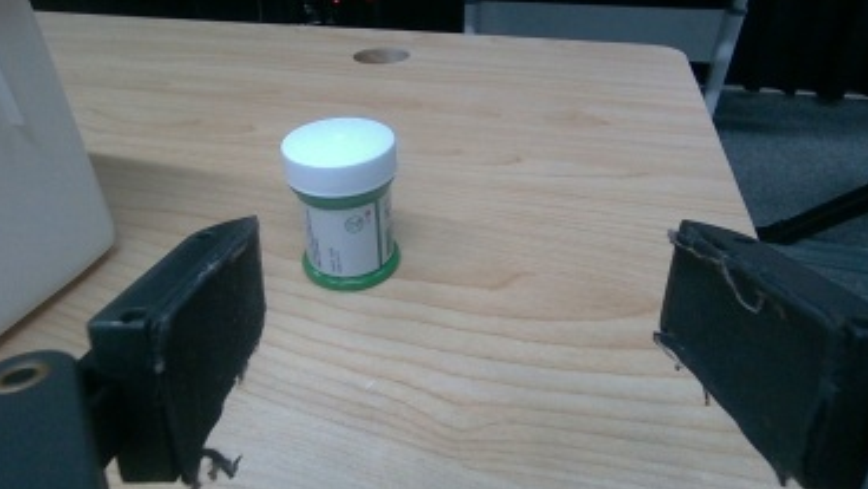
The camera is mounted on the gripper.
Ignore everything else; how wide is the white lid at (x=338, y=150)?
Answer: 3.8 centimetres
